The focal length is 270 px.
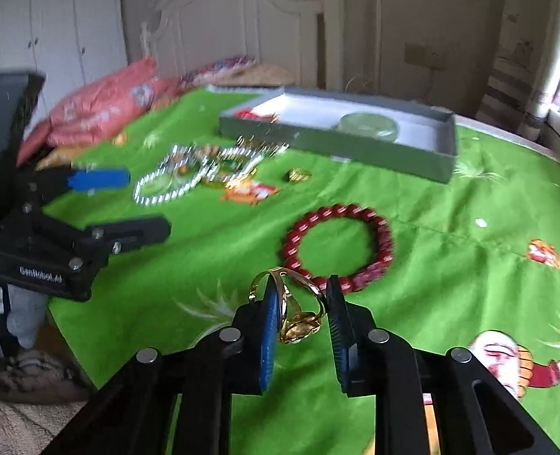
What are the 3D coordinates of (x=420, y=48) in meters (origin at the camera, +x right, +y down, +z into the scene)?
(0.540, -0.704, 0.786)

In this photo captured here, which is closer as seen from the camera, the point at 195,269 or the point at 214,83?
the point at 195,269

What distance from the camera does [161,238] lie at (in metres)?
0.155

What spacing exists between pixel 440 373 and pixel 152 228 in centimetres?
15.5

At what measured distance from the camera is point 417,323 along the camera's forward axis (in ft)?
0.425

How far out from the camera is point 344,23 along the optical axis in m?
0.873

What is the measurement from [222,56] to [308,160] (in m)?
1.363

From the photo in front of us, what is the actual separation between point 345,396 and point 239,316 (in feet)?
0.221

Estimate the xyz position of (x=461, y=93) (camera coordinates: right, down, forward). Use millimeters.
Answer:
(712, -531, 798)

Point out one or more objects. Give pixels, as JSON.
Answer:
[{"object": "dark red bead bracelet", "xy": [290, 242]}, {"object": "gold bangle", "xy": [299, 323]}]

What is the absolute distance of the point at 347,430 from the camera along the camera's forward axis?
0.313 ft

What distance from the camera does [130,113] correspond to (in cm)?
102.6

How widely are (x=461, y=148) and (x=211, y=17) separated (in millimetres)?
1488

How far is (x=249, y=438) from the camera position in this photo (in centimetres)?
9.7

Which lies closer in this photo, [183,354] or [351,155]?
[183,354]

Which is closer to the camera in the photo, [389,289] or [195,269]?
[389,289]

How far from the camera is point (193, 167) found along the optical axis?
0.281 meters

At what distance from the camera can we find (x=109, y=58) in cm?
162.0
